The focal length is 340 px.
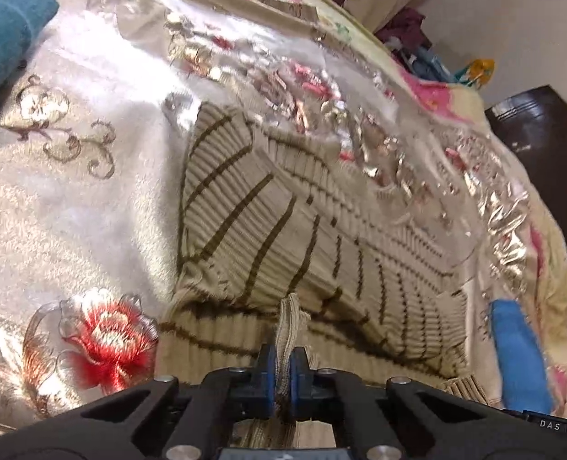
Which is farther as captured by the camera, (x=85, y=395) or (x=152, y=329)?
(x=152, y=329)

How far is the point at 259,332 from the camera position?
19.4 cm

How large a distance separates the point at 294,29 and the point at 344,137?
0.31 m

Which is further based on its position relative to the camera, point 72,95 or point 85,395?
point 72,95

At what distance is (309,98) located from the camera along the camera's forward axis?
16.64 inches

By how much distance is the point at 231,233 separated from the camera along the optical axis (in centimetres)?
19.9

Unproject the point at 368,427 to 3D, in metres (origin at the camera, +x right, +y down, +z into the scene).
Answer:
(0.019, 0.043, 0.064)

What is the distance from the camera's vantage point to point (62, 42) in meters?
0.19

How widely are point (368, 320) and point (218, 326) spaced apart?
0.368 ft

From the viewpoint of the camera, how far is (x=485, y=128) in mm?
1040

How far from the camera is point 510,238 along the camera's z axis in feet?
2.50

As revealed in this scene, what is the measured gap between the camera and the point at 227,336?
17.8 cm

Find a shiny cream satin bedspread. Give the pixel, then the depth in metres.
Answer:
[53, 213], 0.148 metres

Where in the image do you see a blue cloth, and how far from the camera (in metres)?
[517,350], 0.491 metres

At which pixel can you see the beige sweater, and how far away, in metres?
(282, 213), 0.231 metres

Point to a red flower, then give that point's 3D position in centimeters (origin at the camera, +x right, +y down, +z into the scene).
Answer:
(108, 339), at (-8.5, 5.0, 14.2)

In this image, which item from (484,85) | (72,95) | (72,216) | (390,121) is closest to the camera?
(72,216)

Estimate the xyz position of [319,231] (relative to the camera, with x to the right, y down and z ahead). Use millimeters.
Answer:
(27, 1, 254)

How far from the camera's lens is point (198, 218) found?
193mm

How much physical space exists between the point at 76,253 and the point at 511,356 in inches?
25.64

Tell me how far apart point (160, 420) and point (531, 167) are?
1.76 meters
